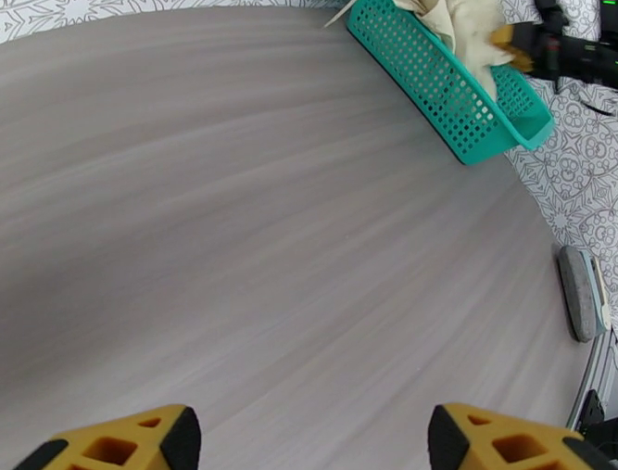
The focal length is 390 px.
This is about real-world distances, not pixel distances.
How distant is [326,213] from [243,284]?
0.114m

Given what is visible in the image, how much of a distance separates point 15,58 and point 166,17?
19.7cm

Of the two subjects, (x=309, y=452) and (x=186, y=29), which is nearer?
(x=309, y=452)

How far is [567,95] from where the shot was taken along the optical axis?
52.1 cm

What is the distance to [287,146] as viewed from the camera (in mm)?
373

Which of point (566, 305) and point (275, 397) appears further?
point (566, 305)

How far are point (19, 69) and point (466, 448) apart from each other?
0.411 meters

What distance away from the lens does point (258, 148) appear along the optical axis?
1.157 ft

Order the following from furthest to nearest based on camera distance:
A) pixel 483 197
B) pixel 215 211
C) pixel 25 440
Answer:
pixel 483 197
pixel 215 211
pixel 25 440

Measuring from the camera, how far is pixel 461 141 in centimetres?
49.6

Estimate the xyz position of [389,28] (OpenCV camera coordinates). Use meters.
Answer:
(0.116, -0.295, 0.489)

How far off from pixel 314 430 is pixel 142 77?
341mm

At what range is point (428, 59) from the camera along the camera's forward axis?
1.538ft

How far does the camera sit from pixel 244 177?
0.328 metres

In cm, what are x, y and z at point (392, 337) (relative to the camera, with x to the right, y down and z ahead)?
(7.3, 8.8, 32.5)

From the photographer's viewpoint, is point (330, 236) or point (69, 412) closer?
point (69, 412)

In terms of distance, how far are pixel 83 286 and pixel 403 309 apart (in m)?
0.268

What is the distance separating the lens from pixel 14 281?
192 millimetres

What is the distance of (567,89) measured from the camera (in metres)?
0.517

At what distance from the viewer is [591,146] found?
52.2cm

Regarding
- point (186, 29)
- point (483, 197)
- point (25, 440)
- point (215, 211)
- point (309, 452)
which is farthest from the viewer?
point (483, 197)

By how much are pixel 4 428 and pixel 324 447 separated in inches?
8.57

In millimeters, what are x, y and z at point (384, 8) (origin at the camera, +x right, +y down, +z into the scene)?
(109, -320, 474)
